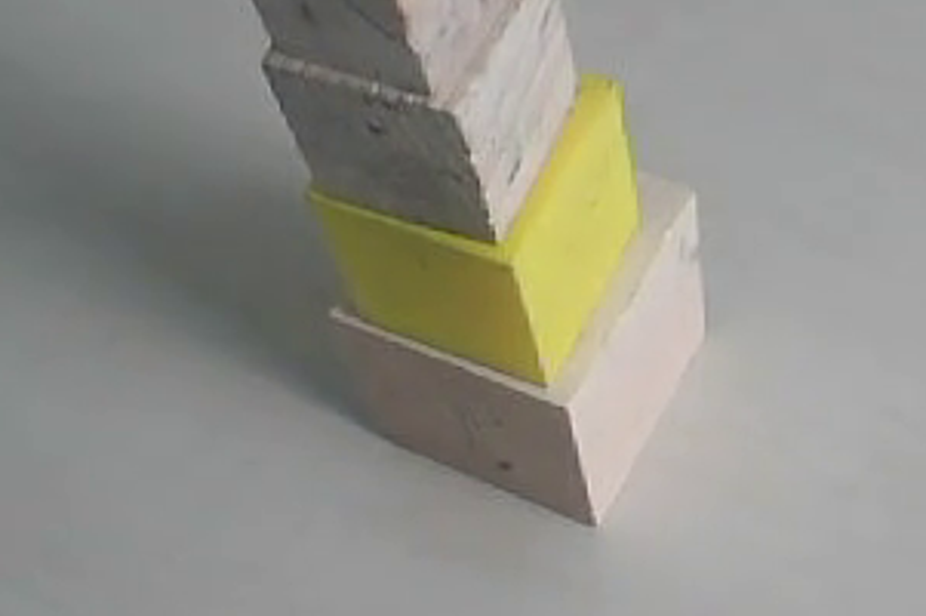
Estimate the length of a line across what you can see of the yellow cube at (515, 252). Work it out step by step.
Real size ≈ 8.4 cm
Opposite edges: (363, 316), (641, 200)
Size in the image = √((641 − 363)² + (316 − 200)²) = 301 px
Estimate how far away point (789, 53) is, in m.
0.560
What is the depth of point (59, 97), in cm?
58.7
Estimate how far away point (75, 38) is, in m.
0.601
